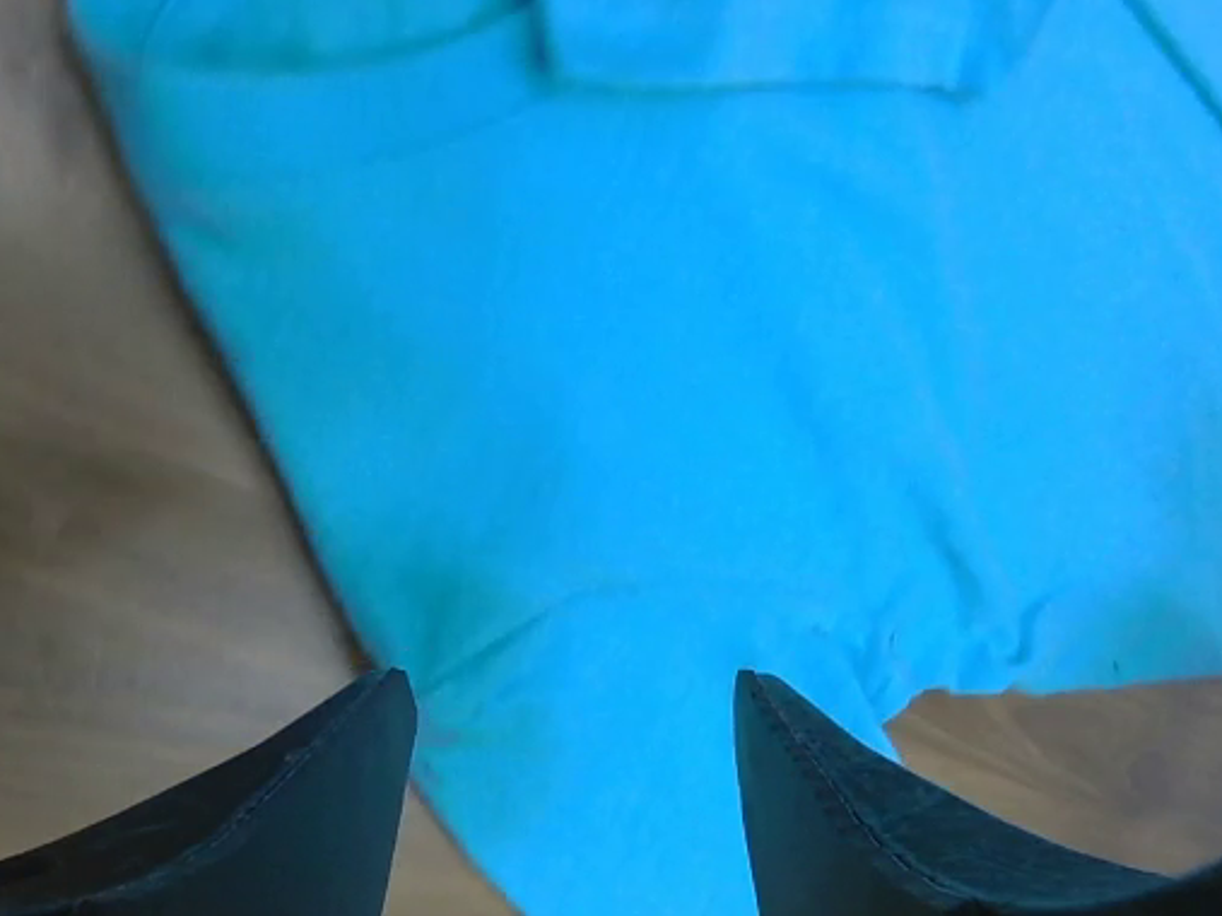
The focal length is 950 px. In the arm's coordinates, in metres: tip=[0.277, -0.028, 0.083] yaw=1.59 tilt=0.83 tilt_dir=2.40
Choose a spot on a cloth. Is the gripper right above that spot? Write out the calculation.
Cloth: pixel (878, 379)
Spot straight below the gripper: (383, 580)
Offset right in the picture: about 0.164 m
Offset up in the picture: about 0.031 m
Picture right, in the arm's axes = (cos(yaw), sin(yaw)) = (cos(1.59), sin(1.59)) = (-0.019, 1.000)
Picture up, in the arm's axes = (-sin(yaw), cos(yaw)) = (-1.000, -0.019)
Move = offset right * picture right + offset up * picture up = 0.164 * (-0.019, 1.000) + 0.031 * (-1.000, -0.019) = (-0.034, 0.163) m
Goal = tip + move = (0.277, -0.028) + (-0.034, 0.163) = (0.243, 0.135) m
Distance to move = sqrt((-0.034)^2 + 0.163^2) = 0.167 m
Lined up (within 0.02 m)? 0.167 >= 0.02, so no
